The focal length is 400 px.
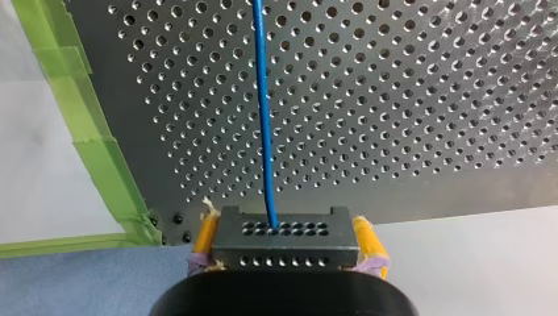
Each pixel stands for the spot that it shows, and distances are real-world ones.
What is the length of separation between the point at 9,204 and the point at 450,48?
48.1 centimetres

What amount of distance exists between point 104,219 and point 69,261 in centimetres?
18.2

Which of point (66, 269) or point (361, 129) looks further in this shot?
point (66, 269)

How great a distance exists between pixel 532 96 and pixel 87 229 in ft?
1.59

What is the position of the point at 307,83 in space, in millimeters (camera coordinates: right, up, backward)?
(23, 75, -348)

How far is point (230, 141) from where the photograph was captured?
0.39 meters

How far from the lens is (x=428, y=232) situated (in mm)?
455

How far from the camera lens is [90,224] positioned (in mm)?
463

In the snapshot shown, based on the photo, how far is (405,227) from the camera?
451 mm

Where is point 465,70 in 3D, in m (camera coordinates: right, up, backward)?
(0.157, 0.084, -0.338)

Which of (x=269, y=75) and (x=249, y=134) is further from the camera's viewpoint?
(x=249, y=134)

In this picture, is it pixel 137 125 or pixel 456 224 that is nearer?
pixel 137 125

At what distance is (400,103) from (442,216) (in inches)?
6.11

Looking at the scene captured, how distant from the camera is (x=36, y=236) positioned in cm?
47.9

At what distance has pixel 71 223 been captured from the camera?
0.46 metres

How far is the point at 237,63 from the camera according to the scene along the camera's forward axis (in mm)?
339

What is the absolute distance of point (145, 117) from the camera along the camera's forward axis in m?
0.37

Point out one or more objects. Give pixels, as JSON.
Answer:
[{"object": "dark connector", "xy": [284, 248]}]
